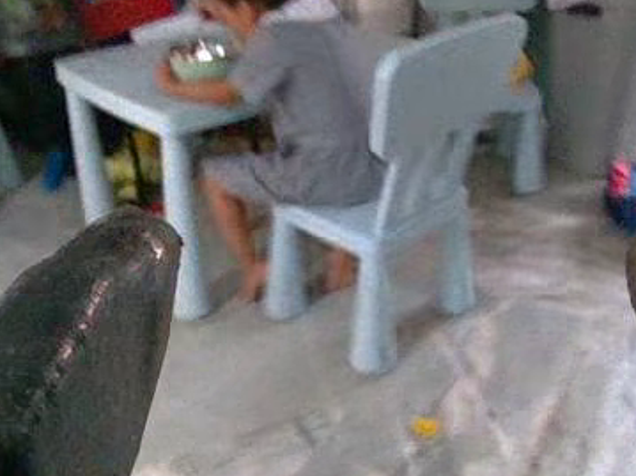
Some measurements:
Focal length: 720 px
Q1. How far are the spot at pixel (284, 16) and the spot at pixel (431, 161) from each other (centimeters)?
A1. 35.7 centimeters

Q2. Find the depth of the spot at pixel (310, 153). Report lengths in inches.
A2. 51.0 inches

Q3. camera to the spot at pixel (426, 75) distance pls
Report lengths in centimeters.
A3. 102.6 centimeters

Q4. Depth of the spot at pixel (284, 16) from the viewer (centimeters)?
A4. 121.8 centimeters

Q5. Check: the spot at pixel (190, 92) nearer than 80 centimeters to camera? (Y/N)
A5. N

